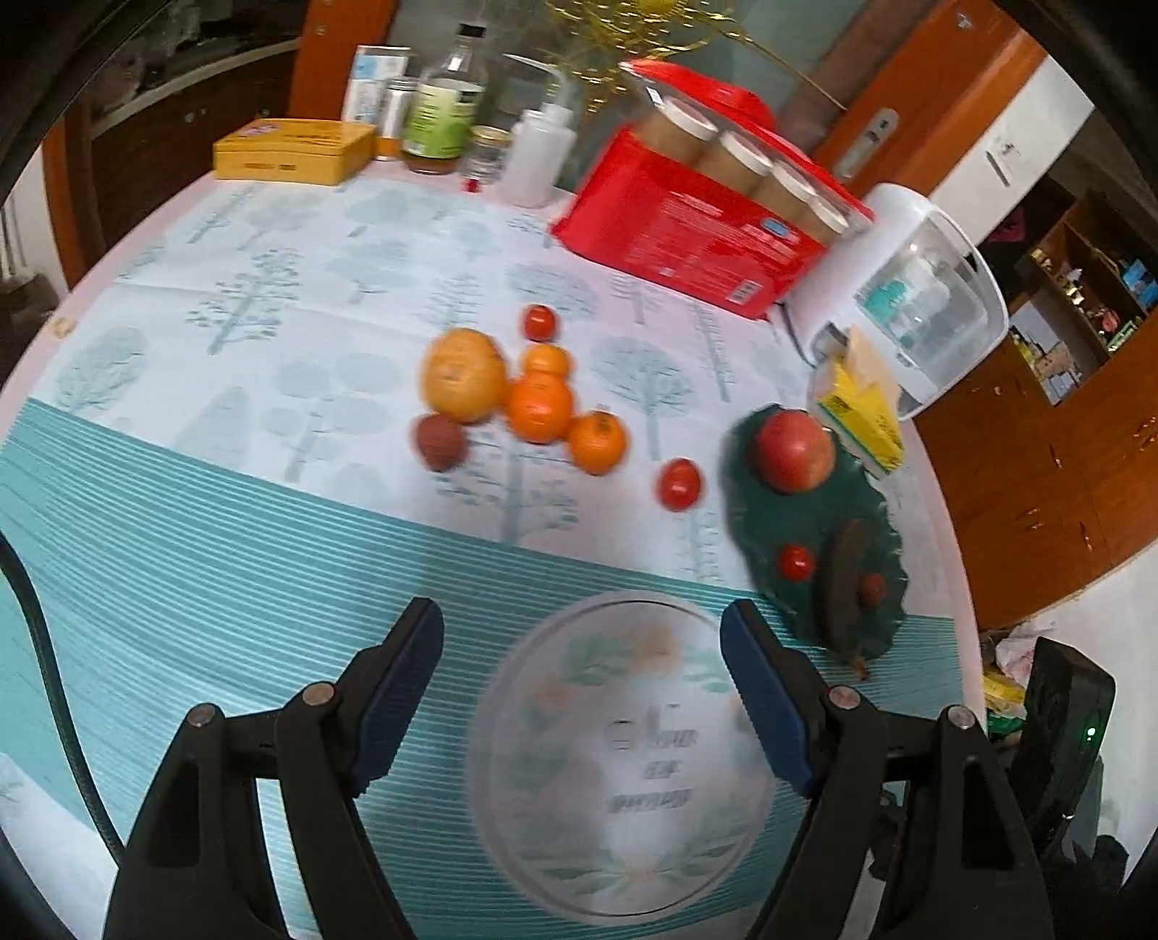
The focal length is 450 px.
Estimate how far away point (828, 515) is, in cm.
36.9
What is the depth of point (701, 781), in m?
0.215
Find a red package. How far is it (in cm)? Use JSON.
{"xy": [649, 217], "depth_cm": 36.2}
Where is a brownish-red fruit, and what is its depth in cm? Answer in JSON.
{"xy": [440, 439], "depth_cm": 22.8}
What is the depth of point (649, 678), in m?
0.236
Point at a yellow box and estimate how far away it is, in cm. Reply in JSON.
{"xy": [295, 161], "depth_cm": 30.1}
